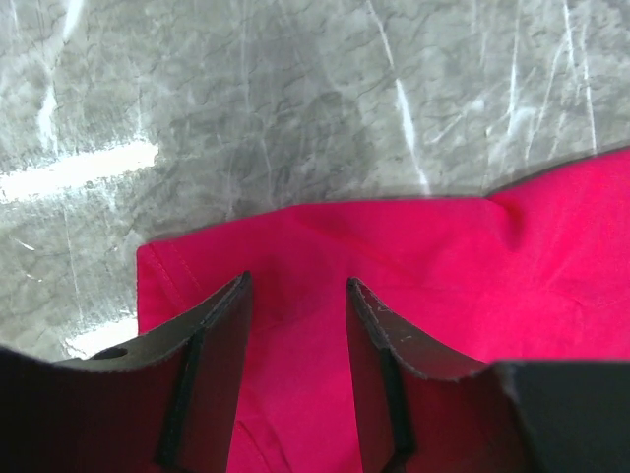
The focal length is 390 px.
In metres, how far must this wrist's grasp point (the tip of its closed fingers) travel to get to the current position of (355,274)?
0.04

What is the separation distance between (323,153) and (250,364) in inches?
3.93

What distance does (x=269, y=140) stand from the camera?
0.16 metres

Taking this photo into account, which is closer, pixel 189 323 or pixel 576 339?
pixel 189 323

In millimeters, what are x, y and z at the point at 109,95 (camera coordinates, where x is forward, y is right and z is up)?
(139, -74, 52)

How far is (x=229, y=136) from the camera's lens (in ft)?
0.51

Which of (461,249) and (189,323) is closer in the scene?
(189,323)

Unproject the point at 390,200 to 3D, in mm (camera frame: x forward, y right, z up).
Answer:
(178, 35, 18)

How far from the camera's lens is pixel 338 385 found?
0.630 feet

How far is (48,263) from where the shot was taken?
147mm

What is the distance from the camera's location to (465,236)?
0.612 feet

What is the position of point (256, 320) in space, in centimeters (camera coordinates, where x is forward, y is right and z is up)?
(16.9, -2.5, -3.6)

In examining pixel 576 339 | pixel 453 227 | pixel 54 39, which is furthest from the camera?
pixel 576 339

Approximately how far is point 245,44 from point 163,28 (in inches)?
1.17

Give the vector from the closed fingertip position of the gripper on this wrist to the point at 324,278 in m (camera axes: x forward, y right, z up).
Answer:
(0.025, 0.011, 0.000)

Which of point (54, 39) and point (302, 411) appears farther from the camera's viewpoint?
point (302, 411)

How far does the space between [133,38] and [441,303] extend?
17.6 centimetres

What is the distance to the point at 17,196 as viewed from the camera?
0.14 metres

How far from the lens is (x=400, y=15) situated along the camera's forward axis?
164mm

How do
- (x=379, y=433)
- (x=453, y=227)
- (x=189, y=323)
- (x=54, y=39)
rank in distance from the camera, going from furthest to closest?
(x=453, y=227), (x=54, y=39), (x=189, y=323), (x=379, y=433)

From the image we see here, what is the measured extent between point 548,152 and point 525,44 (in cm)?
5.7

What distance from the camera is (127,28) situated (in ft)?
0.45

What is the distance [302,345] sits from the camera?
0.18 meters

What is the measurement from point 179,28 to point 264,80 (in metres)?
0.04

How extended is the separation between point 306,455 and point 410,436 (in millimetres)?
158

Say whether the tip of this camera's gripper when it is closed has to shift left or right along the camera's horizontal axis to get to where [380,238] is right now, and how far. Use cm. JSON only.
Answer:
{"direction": "right", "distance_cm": 3.7}

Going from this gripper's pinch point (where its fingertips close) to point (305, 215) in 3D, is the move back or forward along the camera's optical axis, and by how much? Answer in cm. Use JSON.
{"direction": "forward", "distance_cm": 1.9}
